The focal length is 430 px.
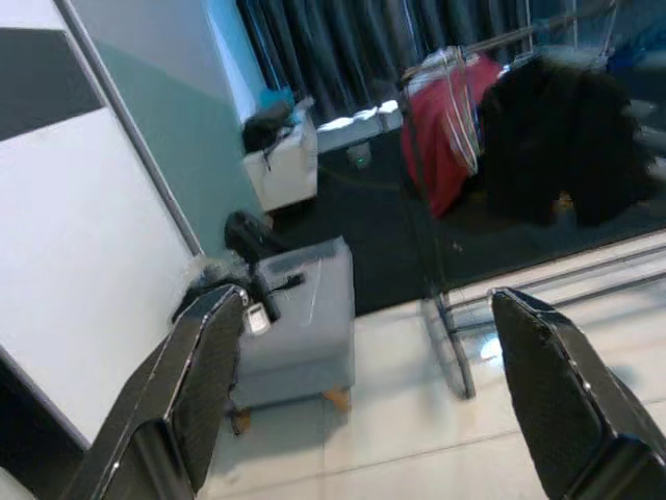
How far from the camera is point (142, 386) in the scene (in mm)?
73

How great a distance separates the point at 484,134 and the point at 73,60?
1.059 m

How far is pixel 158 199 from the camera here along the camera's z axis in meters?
1.330

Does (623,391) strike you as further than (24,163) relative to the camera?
No

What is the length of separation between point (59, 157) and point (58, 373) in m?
0.475

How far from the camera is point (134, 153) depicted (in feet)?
4.170

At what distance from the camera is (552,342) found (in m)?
0.084

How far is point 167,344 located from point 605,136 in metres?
0.977

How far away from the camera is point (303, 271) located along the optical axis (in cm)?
125.9

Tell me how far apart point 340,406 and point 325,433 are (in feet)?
0.264

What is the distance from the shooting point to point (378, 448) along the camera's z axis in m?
1.039

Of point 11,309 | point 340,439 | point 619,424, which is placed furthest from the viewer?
point 340,439

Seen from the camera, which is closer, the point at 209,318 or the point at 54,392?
the point at 209,318

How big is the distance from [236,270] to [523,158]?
80.0cm

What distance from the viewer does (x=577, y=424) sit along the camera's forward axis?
0.244 feet

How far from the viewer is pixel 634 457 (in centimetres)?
6.7

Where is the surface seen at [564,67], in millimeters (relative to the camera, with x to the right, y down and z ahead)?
(451, -351, 840)

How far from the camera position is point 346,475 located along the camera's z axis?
3.278 ft

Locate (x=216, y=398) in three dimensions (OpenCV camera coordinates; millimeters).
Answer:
(-25, 32, 88)

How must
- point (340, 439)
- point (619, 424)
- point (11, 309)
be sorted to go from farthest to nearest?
point (340, 439), point (11, 309), point (619, 424)

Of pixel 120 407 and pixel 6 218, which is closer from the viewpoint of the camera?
pixel 120 407

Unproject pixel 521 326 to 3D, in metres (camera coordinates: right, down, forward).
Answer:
(0.042, 0.019, 0.096)

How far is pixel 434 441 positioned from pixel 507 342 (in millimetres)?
1030
